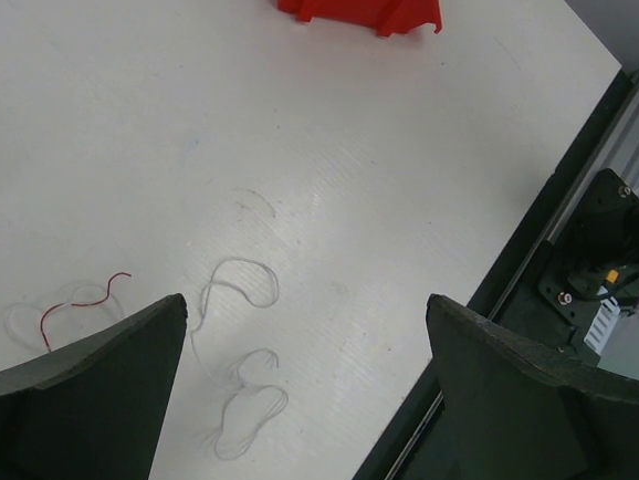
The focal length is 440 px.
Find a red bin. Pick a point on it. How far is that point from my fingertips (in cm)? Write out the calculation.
Where the fingertips would meet: pixel (305, 304), depth ≈ 14.9 cm
Red bin: pixel (387, 7), depth ≈ 42.1 cm
Forward = object depth − fingertip depth = 42.1 − 14.9 = 27.2 cm
Right of the fingertips ≈ 7.7 cm
Down from the fingertips ≈ -25.9 cm
Total distance = √(forward² + right² + down²) = √(27.2² + 7.7² + (-25.9)²) = 38.3 cm
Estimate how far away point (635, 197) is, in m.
0.529
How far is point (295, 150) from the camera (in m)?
0.410
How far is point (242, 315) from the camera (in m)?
0.372
